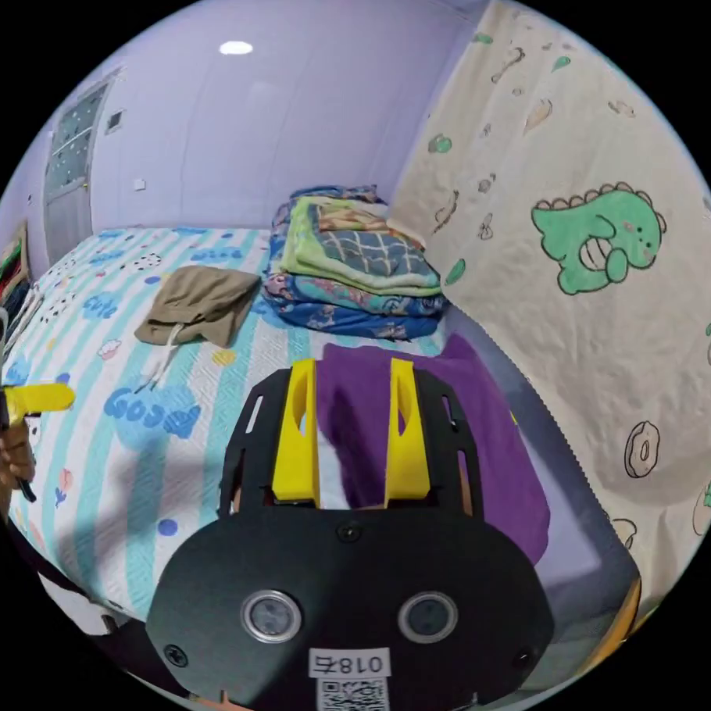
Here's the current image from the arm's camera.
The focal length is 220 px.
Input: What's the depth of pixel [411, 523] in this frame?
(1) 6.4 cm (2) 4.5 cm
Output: (2) 4.5 cm
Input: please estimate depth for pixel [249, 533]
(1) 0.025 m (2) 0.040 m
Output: (2) 0.040 m
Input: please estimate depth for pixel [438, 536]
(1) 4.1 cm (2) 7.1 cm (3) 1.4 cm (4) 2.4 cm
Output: (1) 4.1 cm
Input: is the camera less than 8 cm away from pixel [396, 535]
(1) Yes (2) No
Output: (1) Yes
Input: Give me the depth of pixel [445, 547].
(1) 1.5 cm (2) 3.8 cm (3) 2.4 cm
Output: (2) 3.8 cm
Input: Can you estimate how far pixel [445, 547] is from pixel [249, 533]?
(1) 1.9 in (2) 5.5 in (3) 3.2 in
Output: (1) 1.9 in
